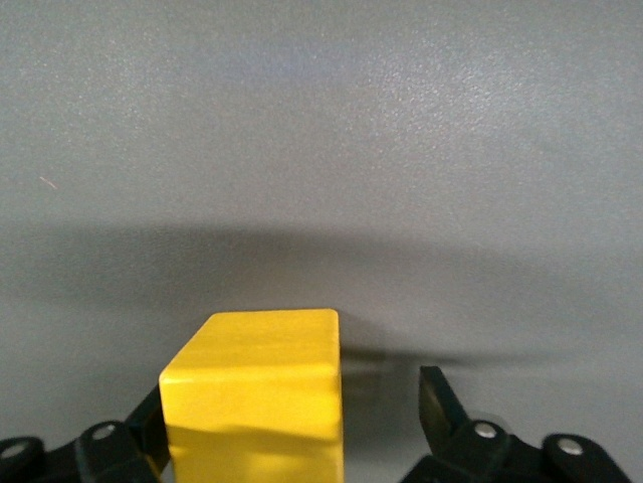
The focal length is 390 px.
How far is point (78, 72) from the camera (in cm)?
13.8
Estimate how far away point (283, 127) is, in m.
0.141
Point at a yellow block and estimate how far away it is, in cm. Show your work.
Position in the image: (251, 389)
Edges: (162, 401), (340, 395)
Size in pixels = √((340 - 162)² + (401 - 395)²) = 178 px
Physical size ≈ 4.8 cm
Distance = focal length · physical size / size in pixels = 390 · 4.8 / 178 = 10.5 cm
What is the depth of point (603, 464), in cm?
9.0
